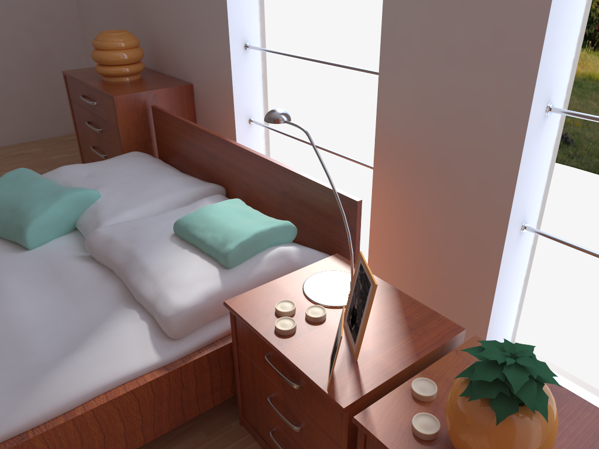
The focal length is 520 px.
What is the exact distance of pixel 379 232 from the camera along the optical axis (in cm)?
183

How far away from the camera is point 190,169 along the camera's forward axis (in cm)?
233

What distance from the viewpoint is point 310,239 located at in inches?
68.2

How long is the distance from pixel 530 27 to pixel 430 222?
630 millimetres

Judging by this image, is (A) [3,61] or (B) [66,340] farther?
(A) [3,61]

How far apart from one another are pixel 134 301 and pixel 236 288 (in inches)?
11.9

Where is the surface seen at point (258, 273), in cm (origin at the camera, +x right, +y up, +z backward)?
(-12, -14, -147)

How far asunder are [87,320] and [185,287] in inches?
11.4

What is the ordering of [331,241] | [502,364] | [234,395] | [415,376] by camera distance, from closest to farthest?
[502,364], [415,376], [234,395], [331,241]

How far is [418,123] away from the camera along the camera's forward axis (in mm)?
1546

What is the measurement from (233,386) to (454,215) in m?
0.81

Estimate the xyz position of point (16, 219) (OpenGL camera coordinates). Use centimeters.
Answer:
(-97, 2, -178)

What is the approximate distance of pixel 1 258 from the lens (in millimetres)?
1689

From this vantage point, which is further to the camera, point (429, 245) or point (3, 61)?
point (3, 61)

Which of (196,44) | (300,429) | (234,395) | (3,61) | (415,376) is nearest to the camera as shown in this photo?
(415,376)

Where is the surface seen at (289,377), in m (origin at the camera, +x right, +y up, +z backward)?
(-0.02, -0.34, -1.16)

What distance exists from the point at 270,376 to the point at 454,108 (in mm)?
866

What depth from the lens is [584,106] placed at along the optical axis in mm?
3169

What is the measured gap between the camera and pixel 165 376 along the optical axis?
4.17 feet

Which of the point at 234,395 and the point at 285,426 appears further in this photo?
the point at 234,395

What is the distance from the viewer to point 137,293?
4.75 feet

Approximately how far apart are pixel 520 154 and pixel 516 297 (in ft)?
1.69

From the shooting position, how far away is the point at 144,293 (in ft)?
4.68
